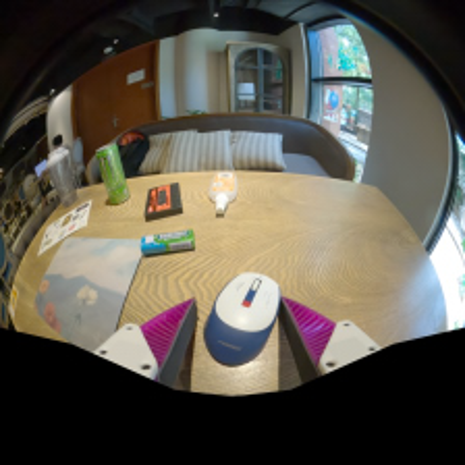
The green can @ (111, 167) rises 14 centimetres from the tabletop.
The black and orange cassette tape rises 2 centimetres from the tabletop.
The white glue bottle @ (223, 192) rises 3 centimetres from the tabletop.
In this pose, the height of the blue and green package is 2 centimetres.
